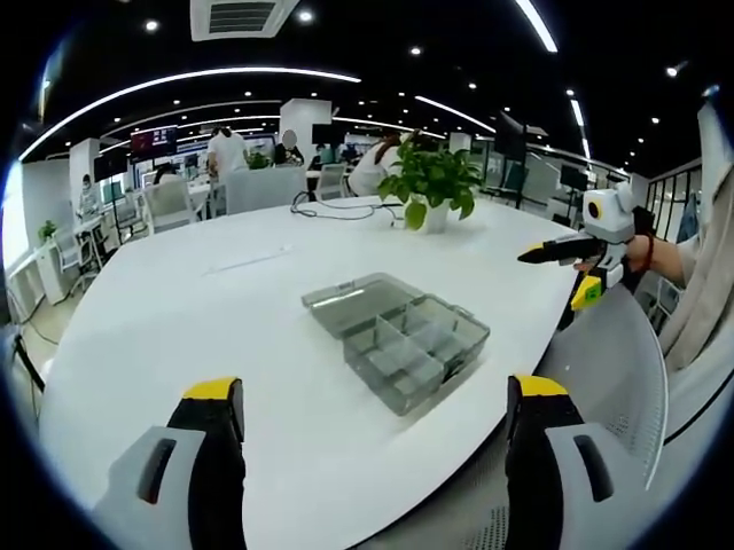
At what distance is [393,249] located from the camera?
2.127 ft

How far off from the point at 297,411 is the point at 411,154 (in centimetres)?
77.8

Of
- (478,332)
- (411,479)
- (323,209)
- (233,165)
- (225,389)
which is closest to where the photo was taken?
(225,389)

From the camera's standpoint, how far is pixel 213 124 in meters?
4.224

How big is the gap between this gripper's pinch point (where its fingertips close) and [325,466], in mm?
136

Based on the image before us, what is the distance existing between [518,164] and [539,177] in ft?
12.216

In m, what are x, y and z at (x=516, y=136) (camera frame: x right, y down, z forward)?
(1.305, -1.243, 1.648)

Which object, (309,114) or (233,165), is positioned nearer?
(233,165)

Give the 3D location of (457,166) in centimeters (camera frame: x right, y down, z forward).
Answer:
(26.3, -33.5, 67.1)

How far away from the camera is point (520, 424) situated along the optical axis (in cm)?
6.4

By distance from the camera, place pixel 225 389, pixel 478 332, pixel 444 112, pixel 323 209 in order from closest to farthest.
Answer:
1. pixel 225 389
2. pixel 478 332
3. pixel 323 209
4. pixel 444 112

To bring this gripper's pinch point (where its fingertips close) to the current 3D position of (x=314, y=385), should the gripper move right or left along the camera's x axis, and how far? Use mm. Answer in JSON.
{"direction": "left", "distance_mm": 71}

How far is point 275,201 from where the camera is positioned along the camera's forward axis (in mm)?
1165

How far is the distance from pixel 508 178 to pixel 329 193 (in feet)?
7.314

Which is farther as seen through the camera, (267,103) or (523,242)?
(267,103)

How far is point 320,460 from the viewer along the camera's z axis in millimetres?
171

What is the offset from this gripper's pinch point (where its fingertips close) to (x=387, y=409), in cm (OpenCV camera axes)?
(1.2, 8.7, 11.4)

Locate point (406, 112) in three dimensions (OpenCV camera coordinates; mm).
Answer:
(862, -4118, 5152)

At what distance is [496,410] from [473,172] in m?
0.701

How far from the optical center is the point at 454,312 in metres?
0.327

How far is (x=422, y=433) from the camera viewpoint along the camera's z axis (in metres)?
0.202

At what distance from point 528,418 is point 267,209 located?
120.4 centimetres

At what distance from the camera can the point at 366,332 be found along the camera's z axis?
11.98 inches

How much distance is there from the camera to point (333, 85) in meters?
4.077

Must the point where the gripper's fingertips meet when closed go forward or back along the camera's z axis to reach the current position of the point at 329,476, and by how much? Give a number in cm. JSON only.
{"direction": "forward", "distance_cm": 4.1}

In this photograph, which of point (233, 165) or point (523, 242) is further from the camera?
point (233, 165)

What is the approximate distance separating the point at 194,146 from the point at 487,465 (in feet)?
23.086
